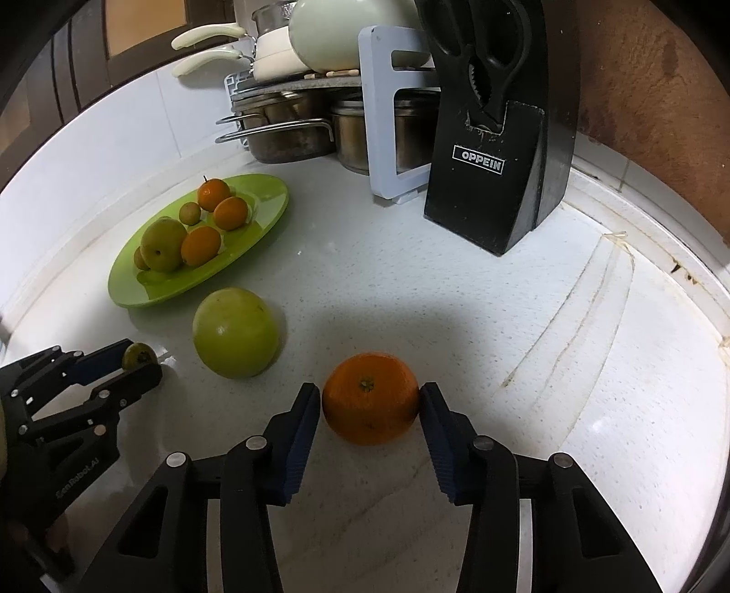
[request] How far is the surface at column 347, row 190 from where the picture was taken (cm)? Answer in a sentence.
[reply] From where the picture was taken, the surface at column 347, row 190 is about 28.6 centimetres away.
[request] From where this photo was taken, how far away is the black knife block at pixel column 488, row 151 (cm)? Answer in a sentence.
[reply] The range from the camera to the black knife block at pixel column 488, row 151 is 15.9 centimetres.
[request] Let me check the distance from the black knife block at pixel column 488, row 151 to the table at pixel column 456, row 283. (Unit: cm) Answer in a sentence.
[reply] A string stretched from the black knife block at pixel column 488, row 151 to the table at pixel column 456, row 283 would measure 9.9 centimetres.
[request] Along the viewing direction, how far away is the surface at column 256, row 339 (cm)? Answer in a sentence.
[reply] The range from the camera to the surface at column 256, row 339 is 13.3 centimetres.
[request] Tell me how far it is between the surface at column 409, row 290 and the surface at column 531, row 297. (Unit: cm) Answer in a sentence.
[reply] The distance from the surface at column 409, row 290 to the surface at column 531, row 297 is 8.8 centimetres.
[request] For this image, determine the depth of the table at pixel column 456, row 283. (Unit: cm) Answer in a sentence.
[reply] The table at pixel column 456, row 283 appears at a camera distance of 18.7 centimetres.
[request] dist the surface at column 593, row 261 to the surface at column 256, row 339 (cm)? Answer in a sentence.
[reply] distance from the surface at column 593, row 261 to the surface at column 256, row 339 is roughly 27.9 centimetres
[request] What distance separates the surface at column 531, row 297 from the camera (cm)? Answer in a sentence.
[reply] In camera coordinates, the surface at column 531, row 297 has a depth of 17.5 centimetres.
